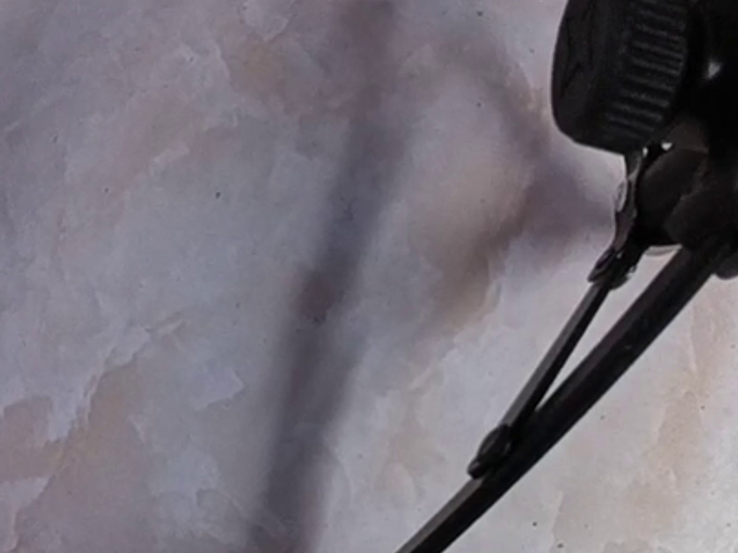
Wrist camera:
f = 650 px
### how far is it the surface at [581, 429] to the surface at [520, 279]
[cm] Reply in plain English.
~3.1 centimetres

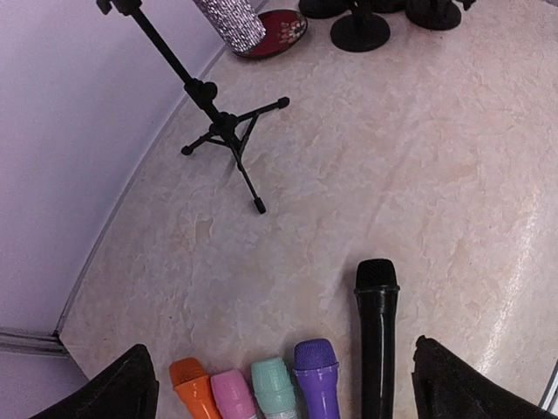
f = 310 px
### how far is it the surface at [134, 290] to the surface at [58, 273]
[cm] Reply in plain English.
~18.7 centimetres

